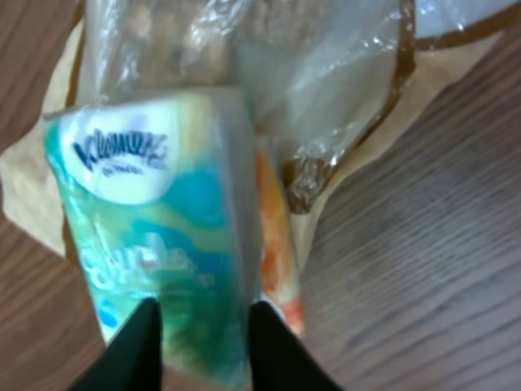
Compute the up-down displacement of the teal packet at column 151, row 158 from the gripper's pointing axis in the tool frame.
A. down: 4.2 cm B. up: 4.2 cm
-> B
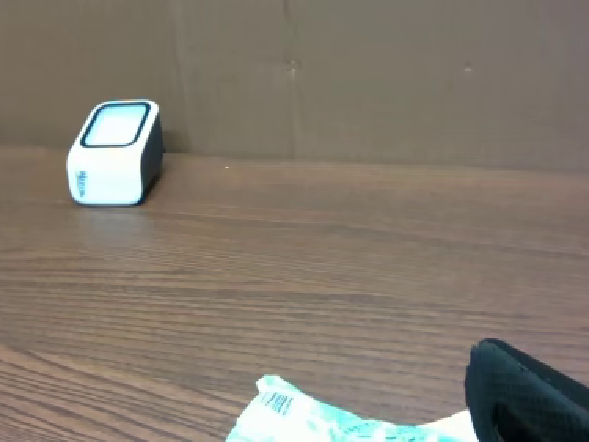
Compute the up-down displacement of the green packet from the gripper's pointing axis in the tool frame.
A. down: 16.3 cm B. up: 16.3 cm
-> A
